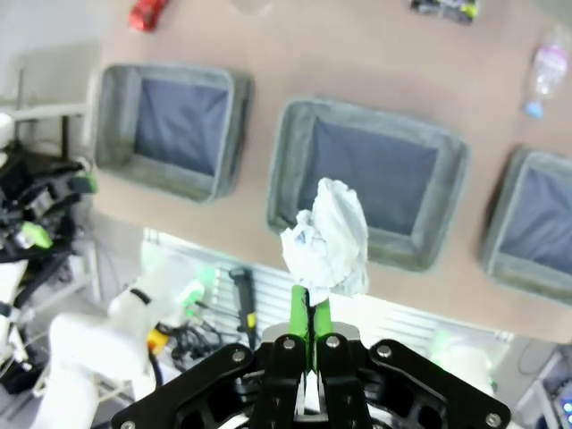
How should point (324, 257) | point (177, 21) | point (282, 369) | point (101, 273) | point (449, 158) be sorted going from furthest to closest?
point (101, 273), point (177, 21), point (449, 158), point (324, 257), point (282, 369)

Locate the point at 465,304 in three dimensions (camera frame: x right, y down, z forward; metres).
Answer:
(0.346, 0.157, 0.548)

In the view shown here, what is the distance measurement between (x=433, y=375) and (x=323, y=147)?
478 mm

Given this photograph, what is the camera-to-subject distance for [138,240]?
72.29 inches

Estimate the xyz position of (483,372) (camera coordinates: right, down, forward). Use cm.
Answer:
(46.7, 35.0, 61.0)

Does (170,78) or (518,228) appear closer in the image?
(518,228)

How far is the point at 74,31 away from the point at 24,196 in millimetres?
2053

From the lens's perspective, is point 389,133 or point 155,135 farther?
point 155,135

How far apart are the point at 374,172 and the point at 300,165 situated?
0.124 metres

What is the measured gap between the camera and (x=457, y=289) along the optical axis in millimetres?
544

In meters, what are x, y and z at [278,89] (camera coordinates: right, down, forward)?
(-0.008, -0.222, 0.526)

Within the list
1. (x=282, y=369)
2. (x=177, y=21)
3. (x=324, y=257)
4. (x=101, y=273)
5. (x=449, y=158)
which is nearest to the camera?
(x=282, y=369)

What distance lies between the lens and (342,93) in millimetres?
500

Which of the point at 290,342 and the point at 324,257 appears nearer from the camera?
the point at 290,342

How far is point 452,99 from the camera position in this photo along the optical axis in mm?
452

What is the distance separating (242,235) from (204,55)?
34.8cm

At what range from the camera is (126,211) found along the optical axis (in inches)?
27.23

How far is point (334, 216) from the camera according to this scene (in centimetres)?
13.8

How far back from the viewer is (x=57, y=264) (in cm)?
213.6

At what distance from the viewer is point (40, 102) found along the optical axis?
1.825 m

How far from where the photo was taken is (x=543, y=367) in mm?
1385

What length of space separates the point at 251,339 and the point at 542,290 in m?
0.707

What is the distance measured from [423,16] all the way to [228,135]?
372 millimetres
